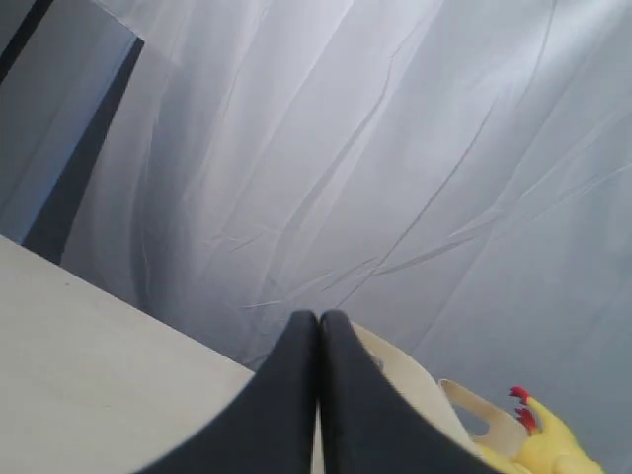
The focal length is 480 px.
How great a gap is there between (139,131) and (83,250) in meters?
0.263

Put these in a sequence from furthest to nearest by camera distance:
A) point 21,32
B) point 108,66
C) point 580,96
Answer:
1. point 108,66
2. point 580,96
3. point 21,32

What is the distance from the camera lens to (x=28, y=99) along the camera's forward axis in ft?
3.102

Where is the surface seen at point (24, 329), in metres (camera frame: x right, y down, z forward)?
(-0.309, 0.122, 0.522)

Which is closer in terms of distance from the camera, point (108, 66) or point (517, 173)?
point (517, 173)

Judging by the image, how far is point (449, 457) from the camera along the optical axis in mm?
62

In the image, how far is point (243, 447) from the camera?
0.063 metres

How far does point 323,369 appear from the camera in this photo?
0.093m

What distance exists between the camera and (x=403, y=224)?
821 mm

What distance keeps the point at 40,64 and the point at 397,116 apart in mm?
678

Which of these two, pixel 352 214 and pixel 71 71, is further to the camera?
pixel 71 71

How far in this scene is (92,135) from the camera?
0.943 m

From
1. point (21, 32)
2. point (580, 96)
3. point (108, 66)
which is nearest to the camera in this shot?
point (21, 32)

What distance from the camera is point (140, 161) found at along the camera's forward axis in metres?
0.901

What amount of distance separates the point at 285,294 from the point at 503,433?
15.59 inches

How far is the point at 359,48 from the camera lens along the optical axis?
0.776 m

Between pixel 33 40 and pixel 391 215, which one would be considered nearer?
pixel 391 215

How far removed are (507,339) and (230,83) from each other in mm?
648

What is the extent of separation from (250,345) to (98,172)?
1.420 feet

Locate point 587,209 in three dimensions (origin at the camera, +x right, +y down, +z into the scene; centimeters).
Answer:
(45.2, -0.8, 81.6)

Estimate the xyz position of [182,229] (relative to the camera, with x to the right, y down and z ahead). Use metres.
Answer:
(-0.237, 0.026, 0.869)

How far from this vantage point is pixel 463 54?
0.777 metres

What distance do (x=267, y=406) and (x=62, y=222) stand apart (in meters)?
1.016
